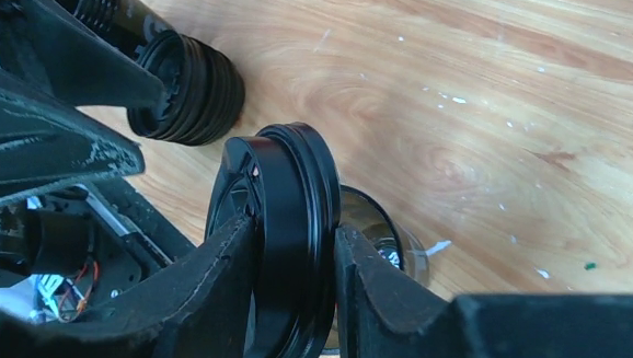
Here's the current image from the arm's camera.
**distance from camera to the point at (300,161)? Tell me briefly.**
The point at (300,161) lies at roughly 14.4 cm from the camera.

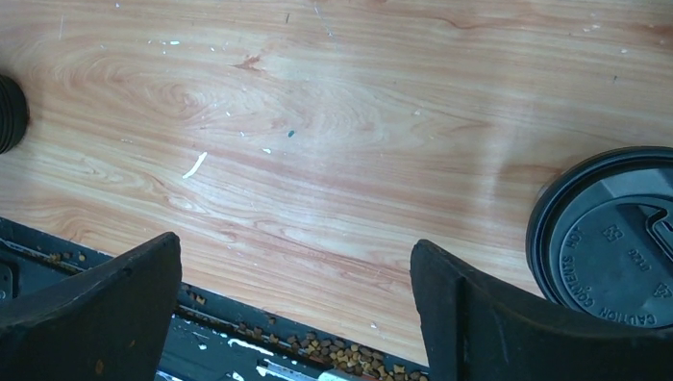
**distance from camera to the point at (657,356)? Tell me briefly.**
The point at (657,356) lies at roughly 4.7 cm from the camera.

